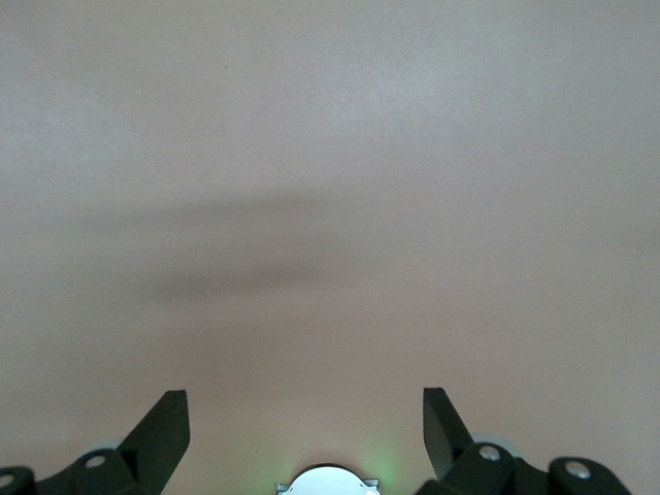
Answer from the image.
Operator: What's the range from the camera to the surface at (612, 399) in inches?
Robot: 26.7
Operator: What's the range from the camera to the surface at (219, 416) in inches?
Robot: 27.3
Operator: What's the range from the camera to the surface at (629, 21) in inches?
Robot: 20.3
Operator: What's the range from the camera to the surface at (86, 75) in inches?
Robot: 21.3
